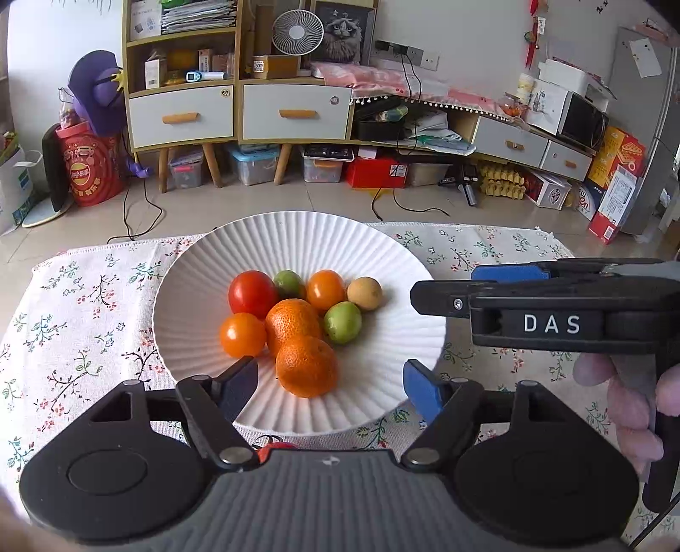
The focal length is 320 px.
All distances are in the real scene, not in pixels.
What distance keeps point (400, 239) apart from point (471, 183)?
1.041 m

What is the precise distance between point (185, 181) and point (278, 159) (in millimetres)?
350

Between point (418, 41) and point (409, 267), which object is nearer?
point (409, 267)

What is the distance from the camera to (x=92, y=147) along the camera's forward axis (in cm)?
80.4

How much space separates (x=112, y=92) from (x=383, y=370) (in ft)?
3.810

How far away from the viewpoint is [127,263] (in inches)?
10.82

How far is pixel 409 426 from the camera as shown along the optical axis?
192 mm

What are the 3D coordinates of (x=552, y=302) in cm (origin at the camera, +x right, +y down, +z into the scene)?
(7.1, 0.4, 8.3)

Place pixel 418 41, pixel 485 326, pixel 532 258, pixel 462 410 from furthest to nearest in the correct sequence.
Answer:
pixel 418 41, pixel 532 258, pixel 485 326, pixel 462 410

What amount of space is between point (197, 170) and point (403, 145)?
748mm

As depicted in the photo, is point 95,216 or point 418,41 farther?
point 418,41

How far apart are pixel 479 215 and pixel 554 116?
0.702 m

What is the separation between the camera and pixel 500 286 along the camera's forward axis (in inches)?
4.35

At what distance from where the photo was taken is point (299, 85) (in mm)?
842

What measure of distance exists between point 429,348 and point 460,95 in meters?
1.204

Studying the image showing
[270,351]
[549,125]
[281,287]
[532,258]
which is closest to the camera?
[270,351]

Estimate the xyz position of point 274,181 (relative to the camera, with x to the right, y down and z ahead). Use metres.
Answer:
(-0.206, -0.401, 1.105)

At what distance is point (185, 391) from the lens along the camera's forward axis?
0.303 feet

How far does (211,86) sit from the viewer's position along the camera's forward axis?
775 mm

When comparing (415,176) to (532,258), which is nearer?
(532,258)

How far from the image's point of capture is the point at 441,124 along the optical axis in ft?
3.485

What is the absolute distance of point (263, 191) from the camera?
106.9 centimetres

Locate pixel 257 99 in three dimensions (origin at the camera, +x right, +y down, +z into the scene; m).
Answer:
(-0.228, -0.600, 0.846)
